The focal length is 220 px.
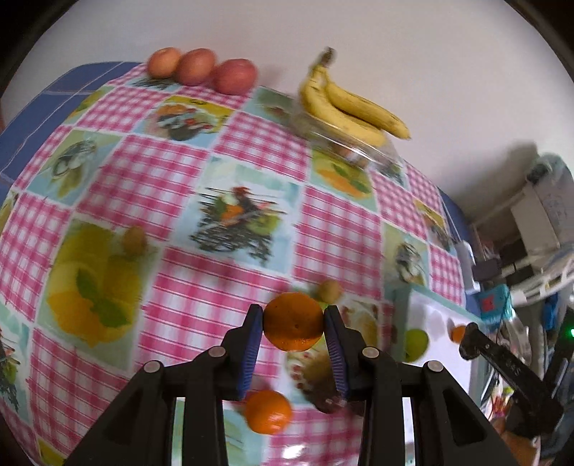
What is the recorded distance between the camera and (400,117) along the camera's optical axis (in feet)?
1.175

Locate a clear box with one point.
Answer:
(362, 151)

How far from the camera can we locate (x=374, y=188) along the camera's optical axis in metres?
0.323

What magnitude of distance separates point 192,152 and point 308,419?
11.91 inches

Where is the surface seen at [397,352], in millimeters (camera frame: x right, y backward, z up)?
(117, -203, -109)

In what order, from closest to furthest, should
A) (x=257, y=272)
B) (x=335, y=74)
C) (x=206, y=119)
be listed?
1. (x=257, y=272)
2. (x=206, y=119)
3. (x=335, y=74)

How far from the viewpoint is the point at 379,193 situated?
0.323 metres

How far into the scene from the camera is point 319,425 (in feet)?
0.522

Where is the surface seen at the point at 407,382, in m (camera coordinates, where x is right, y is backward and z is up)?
(0.042, -0.060, -0.047)

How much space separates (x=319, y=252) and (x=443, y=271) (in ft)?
0.845

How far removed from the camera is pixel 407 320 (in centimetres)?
21.0

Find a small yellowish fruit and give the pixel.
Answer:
(330,291)

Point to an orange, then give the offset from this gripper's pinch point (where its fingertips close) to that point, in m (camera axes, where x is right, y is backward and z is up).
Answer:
(293,321), offset (0.002, 0.022, 0.000)

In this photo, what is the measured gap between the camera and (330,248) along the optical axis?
0.795ft

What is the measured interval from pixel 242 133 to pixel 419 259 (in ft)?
1.042

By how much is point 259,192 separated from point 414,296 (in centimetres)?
24.1

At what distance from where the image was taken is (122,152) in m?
0.181

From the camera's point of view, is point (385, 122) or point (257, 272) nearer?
point (257, 272)

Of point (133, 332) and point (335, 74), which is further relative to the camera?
point (335, 74)

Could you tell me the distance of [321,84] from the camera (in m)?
0.245
